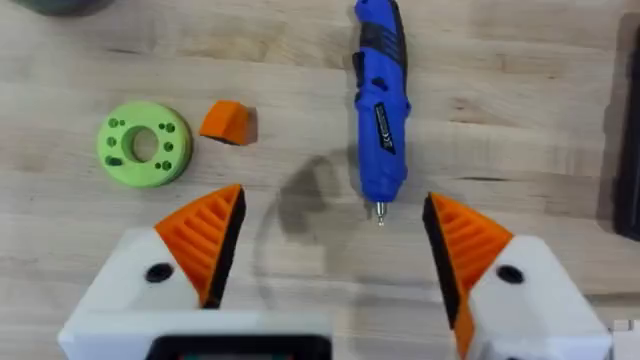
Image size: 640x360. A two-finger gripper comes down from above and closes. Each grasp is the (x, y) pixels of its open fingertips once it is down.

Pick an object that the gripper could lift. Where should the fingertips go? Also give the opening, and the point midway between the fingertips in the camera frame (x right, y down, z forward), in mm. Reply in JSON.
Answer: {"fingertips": [[199, 117], [248, 122]], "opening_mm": 44, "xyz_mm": [-91, -50, 331]}

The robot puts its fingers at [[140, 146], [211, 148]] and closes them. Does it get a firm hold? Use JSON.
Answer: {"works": false, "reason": "blocked"}

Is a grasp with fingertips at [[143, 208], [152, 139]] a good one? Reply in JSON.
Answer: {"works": true}

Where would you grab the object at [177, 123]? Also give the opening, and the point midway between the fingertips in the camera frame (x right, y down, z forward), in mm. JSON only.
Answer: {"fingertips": [[148, 143], [157, 95]], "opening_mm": 52, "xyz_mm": [-180, -58, 384]}

